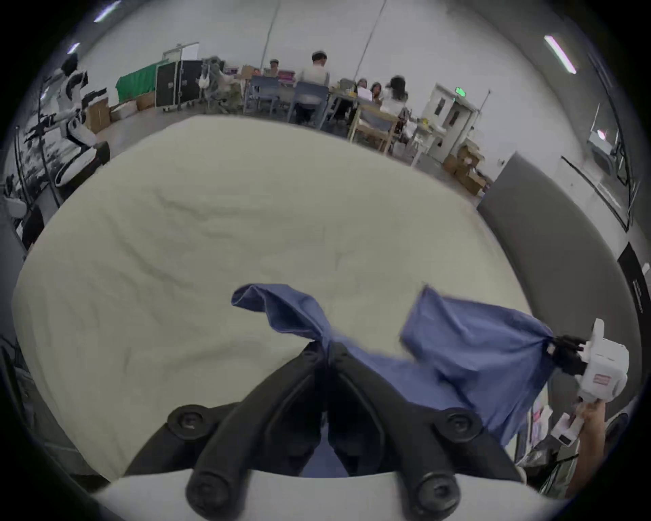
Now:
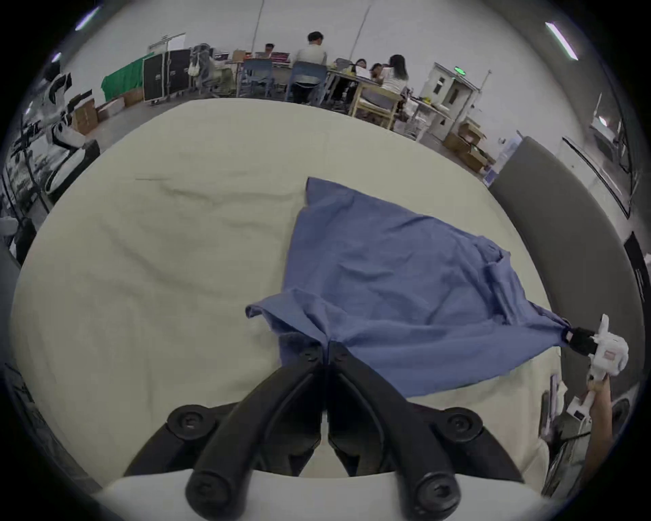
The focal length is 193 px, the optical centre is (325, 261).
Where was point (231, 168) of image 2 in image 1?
[214, 187]
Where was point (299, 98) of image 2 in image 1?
[302, 117]
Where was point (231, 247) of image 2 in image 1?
[200, 254]
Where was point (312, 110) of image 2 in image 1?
[303, 133]
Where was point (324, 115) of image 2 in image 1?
[313, 138]
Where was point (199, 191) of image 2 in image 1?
[185, 206]
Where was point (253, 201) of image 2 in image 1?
[225, 217]
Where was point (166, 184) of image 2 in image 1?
[160, 197]
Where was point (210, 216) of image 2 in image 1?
[190, 228]
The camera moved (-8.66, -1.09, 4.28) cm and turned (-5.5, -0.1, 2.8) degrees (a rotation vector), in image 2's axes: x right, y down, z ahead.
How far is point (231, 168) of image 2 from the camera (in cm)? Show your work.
In image 1: (214, 187)
Lens distortion: too large to triangulate
Estimated depth ≈ 34.5 cm
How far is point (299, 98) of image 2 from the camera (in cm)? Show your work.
In image 1: (302, 117)
Lens distortion: too large to triangulate
Estimated depth ≈ 227.0 cm
